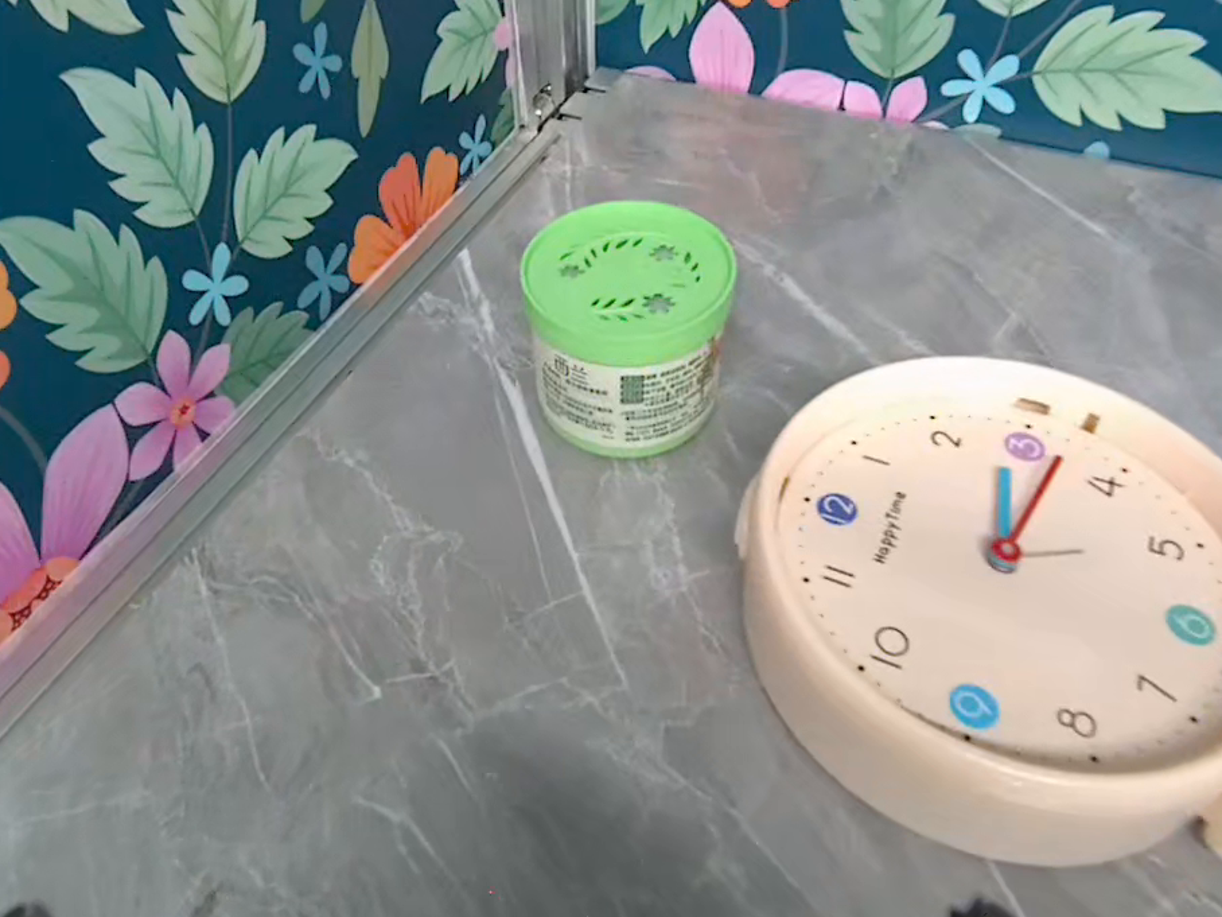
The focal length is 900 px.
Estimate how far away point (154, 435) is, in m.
0.371
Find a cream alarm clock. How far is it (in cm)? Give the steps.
Location: (1022, 602)
Opposite edges: (1021, 363), (1038, 866)
Size in pixels = √((1038 − 1021)² + (866 − 363)²) = 503 px
Physical size ≈ 12.7 cm
Distance = focal length × physical size / size in pixels = 900 × 12.7 / 503 = 22.7 cm
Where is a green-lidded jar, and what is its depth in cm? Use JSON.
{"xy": [627, 326], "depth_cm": 27.5}
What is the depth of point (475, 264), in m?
0.394
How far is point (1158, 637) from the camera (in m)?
0.213
